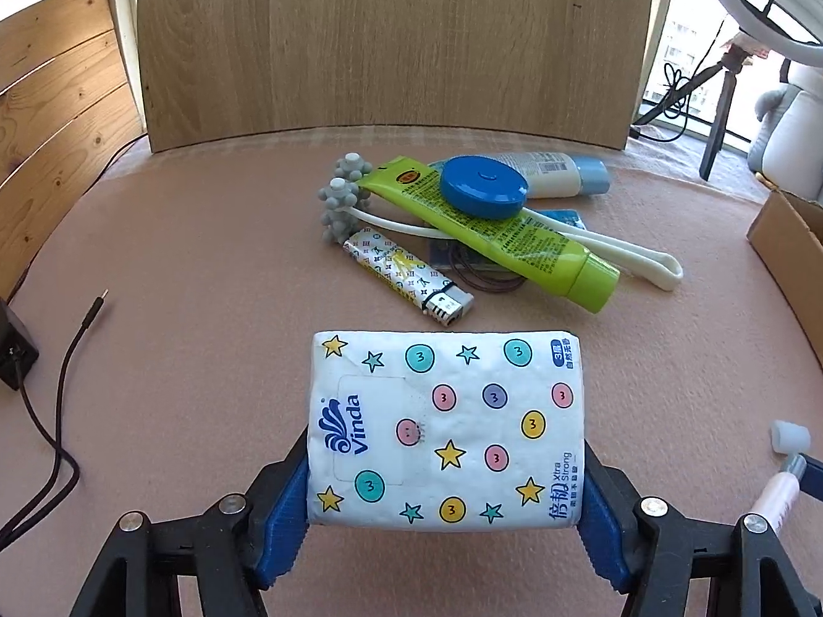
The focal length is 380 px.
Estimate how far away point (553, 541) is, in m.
0.13
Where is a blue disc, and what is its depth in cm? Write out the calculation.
Pixel: (488, 188)
Edge pixels: (440, 174), (524, 200)
Span in the image = √((524 − 440)² + (200 − 174)²) = 88 px
Real span ≈ 4.7 cm
Distance = focal length × real span ÷ span in the image = 380 × 4.7 ÷ 88 = 20.3 cm
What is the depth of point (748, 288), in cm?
23.9
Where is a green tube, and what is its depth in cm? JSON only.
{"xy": [519, 244], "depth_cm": 19.3}
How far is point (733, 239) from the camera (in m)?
0.28
